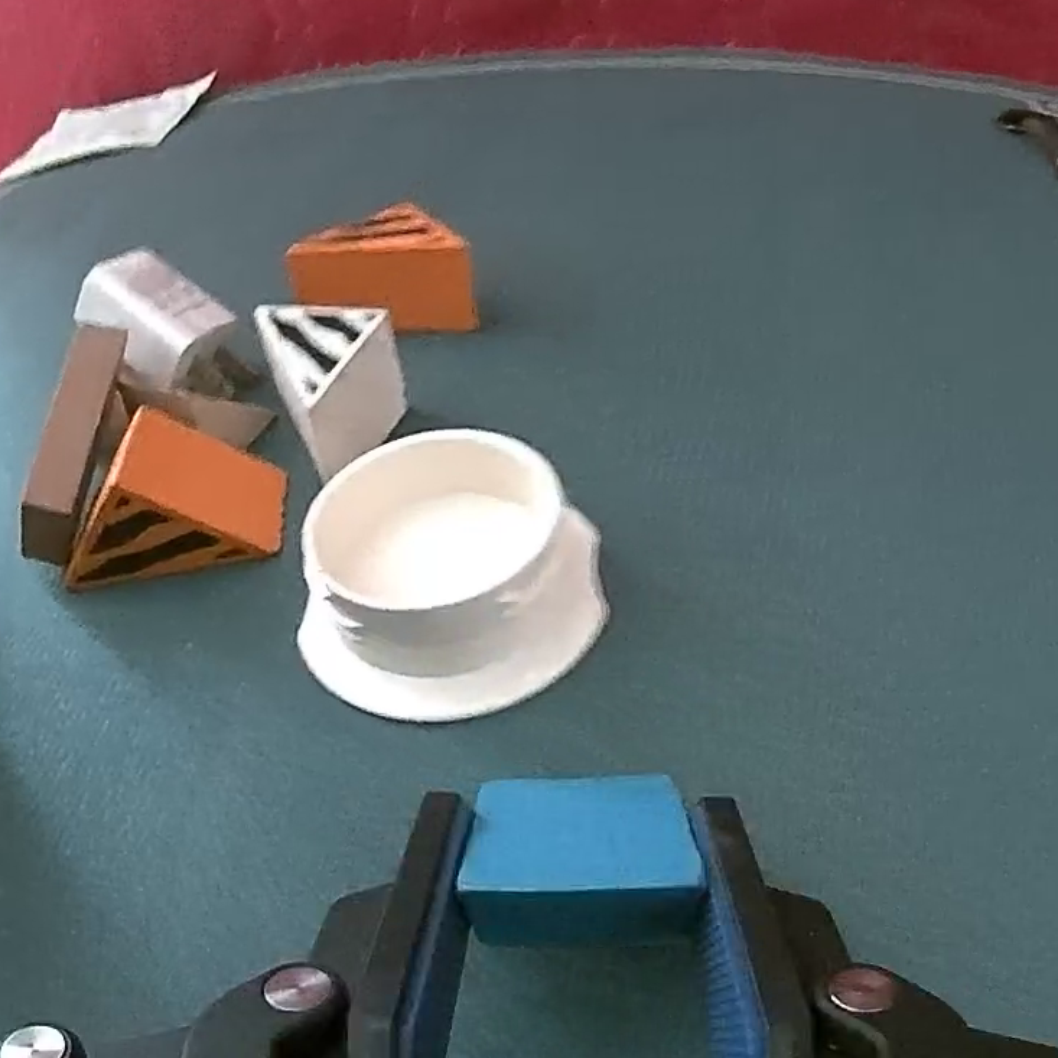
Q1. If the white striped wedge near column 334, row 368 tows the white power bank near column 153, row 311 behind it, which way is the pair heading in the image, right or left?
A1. right

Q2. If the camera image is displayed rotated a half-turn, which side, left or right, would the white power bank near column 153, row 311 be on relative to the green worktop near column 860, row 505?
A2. right

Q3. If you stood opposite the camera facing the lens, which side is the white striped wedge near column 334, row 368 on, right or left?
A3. right

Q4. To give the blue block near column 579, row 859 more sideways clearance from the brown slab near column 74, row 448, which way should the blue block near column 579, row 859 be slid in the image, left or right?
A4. right

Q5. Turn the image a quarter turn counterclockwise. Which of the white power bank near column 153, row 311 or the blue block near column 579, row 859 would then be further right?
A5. the blue block

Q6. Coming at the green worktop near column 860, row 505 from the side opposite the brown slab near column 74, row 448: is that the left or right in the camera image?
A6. right

